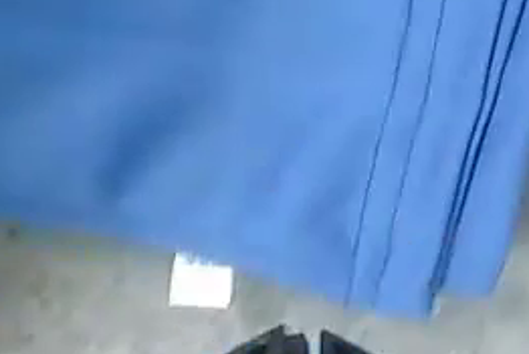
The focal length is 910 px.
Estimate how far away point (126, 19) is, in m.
0.209
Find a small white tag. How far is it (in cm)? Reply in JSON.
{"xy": [198, 284], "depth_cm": 23.3}
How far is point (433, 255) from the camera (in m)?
0.193
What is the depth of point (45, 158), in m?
0.215
